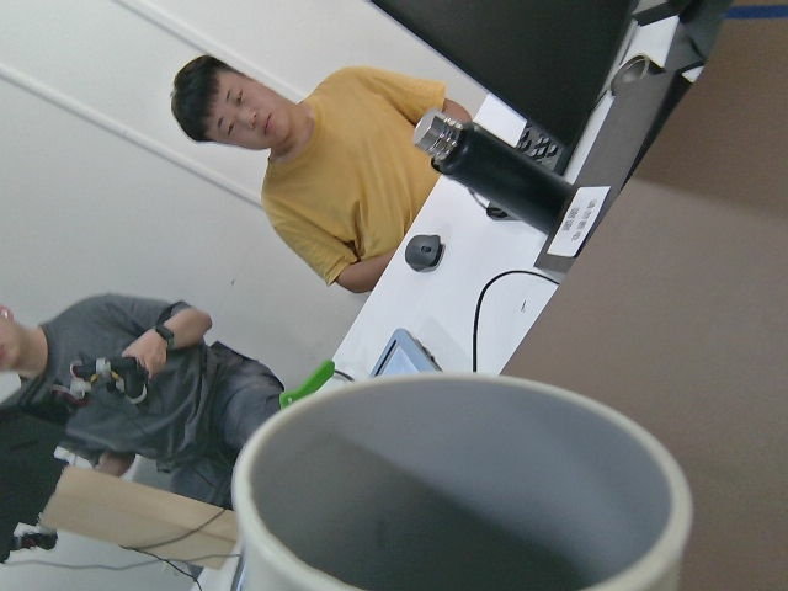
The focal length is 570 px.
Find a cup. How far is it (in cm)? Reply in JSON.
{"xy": [425, 480], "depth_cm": 15.2}
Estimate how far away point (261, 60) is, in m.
2.14
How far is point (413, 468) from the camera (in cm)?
15.1
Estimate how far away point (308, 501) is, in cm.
13.8
